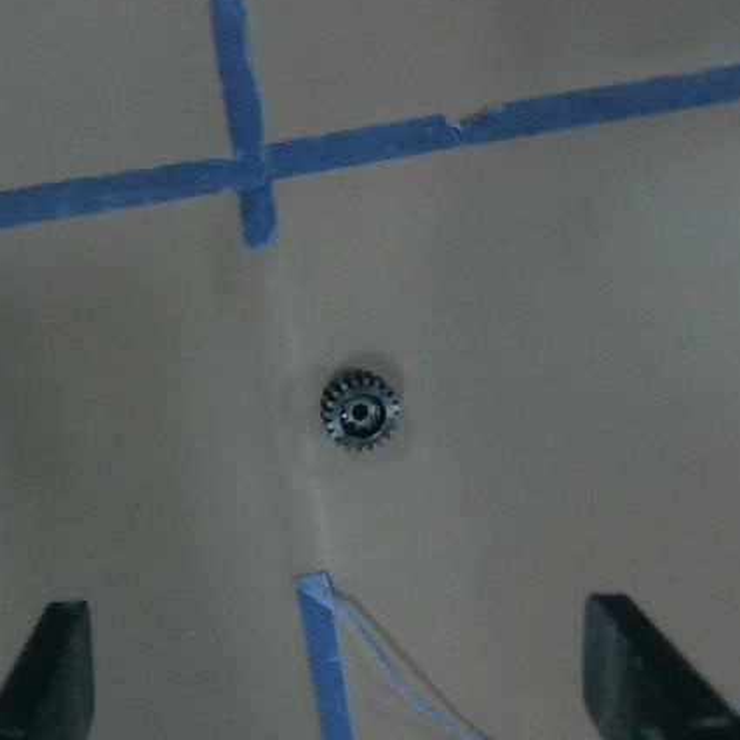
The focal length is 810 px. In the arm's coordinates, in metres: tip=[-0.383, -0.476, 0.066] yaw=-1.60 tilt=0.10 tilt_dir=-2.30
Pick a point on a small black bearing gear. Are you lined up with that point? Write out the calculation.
Small black bearing gear: pixel (361, 411)
Going straight down, the gripper lands at: (291, 471)
Gap right in the image ~ 0.020 m
Gap up in the image ~ 0.018 m
Image right, in the arm's axes = (cos(yaw), sin(yaw)) = (cos(-1.60), sin(-1.60)) = (-0.029, -1.000)
Image up, in the arm's axes = (-sin(yaw), cos(yaw)) = (1.000, -0.029)
Move = gap right * image right + gap up * image up = 0.020 * (-0.029, -1.000) + 0.018 * (1.000, -0.029) = (0.017, -0.021) m
Goal = tip + move = (-0.383, -0.476) + (0.017, -0.021) = (-0.366, -0.497) m
Length of the move = sqrt(0.017**2 + (-0.021)**2) = 0.027 m
Lined up (within 0.02 m)? 0.027 >= 0.02, so no
